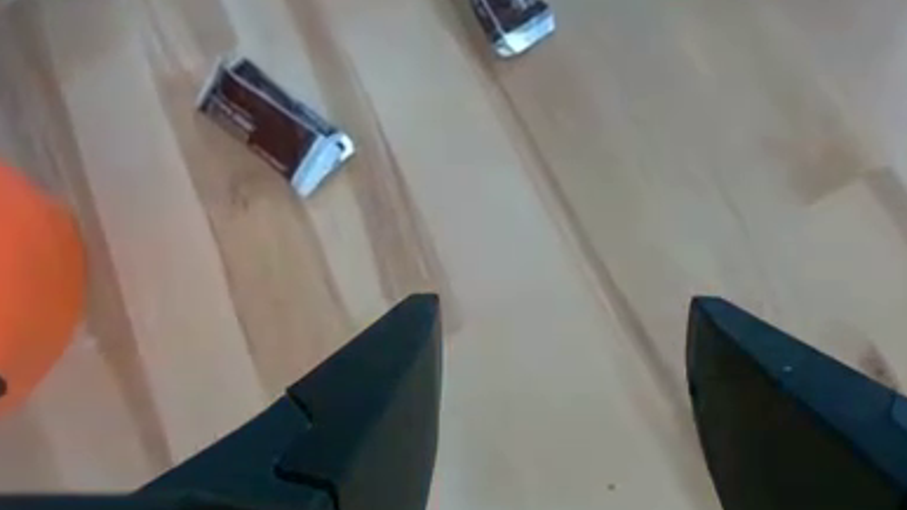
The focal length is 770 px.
what correction lines the end effector up with the dark brown candy bar at 511,12? horizontal and vertical
I need it in millimetres. Just the number. Count right and up as positive.
Answer:
(-11, 19)
